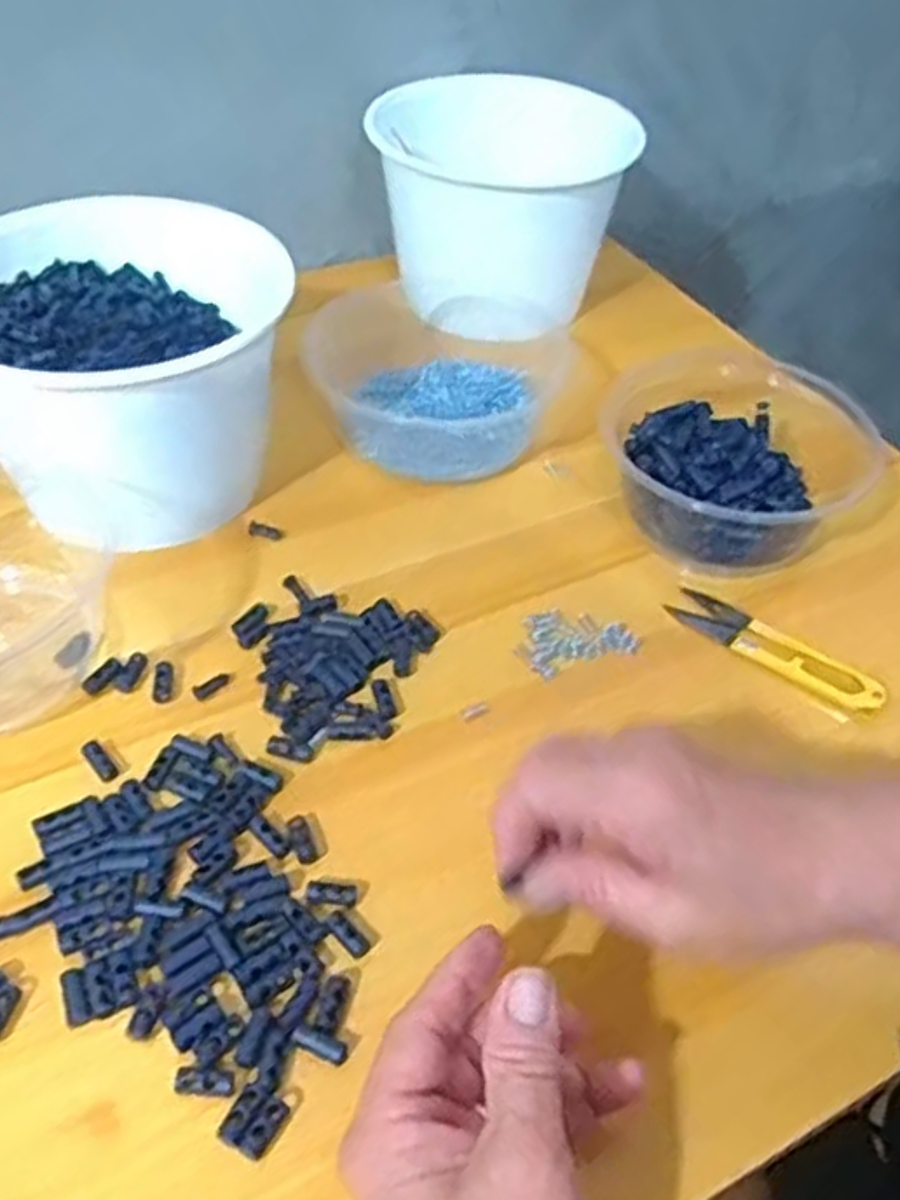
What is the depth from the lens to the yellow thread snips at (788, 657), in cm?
47.2
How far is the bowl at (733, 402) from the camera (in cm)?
53.6
